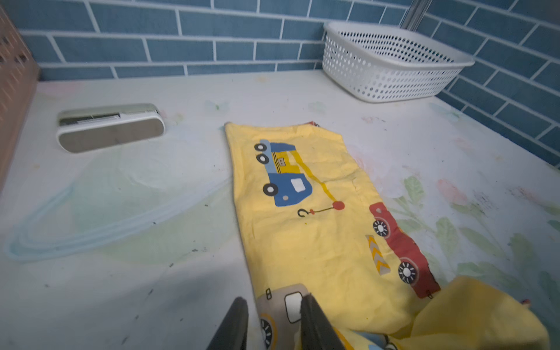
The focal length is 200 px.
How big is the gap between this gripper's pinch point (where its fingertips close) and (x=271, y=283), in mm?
71

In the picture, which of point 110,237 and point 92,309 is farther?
point 110,237

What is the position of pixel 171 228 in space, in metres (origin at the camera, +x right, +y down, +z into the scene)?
(-0.098, 0.037, 0.188)

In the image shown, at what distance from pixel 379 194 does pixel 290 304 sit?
0.181 metres

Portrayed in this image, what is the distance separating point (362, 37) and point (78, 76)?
0.632 metres

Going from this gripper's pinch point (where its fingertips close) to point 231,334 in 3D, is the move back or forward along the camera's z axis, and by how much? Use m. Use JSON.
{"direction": "back", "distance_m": 0.027}

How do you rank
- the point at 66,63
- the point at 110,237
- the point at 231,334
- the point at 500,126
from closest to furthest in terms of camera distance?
the point at 231,334 < the point at 110,237 < the point at 66,63 < the point at 500,126

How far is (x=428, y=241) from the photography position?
0.225 metres

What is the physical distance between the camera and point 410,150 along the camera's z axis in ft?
1.108

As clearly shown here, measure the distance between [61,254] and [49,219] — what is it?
40 millimetres

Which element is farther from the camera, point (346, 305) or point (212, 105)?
point (212, 105)

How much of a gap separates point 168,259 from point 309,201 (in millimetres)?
147

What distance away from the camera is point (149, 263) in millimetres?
167

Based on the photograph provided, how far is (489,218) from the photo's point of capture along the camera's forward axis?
26.9 cm

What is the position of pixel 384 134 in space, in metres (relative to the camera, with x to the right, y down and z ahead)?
(0.201, -0.088, 0.356)

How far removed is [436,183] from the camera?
294 mm

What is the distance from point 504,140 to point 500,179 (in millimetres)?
181

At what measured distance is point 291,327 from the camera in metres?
0.145

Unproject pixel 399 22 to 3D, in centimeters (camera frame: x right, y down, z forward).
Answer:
(36.0, -44.1, 56.1)

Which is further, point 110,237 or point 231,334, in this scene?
point 110,237

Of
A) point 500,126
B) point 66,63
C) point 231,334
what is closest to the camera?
point 231,334

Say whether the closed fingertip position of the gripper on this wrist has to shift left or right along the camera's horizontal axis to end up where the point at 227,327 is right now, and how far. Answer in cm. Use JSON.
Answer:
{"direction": "left", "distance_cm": 1.7}

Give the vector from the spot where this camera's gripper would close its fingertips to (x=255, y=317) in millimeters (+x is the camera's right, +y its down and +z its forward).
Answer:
(-14, 45, 58)

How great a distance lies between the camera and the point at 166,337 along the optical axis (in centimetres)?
13.9

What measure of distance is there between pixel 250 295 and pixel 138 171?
7.04 inches

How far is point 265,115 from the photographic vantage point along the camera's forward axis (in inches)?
12.99

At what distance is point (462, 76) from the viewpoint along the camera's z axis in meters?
0.528
